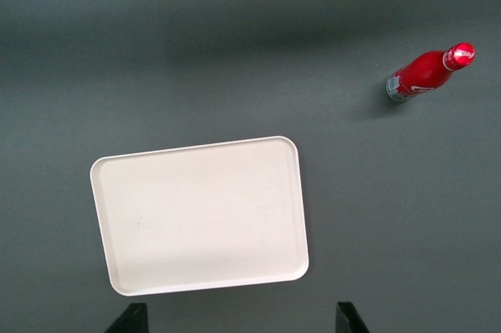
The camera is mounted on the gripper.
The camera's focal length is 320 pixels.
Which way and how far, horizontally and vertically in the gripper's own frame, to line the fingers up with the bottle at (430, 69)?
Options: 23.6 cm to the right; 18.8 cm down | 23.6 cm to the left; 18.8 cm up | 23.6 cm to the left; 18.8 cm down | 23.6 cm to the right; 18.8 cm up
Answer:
23.6 cm to the right; 18.8 cm up
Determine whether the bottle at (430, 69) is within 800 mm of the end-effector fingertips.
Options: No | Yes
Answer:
Yes
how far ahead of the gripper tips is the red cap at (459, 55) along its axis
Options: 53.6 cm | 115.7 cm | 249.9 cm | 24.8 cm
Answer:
24.8 cm
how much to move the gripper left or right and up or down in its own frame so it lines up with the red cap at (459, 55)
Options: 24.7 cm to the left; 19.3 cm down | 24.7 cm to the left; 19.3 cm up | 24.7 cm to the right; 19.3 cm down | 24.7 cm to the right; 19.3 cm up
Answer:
24.7 cm to the right; 19.3 cm up
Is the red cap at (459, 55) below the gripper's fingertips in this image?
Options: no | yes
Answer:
no
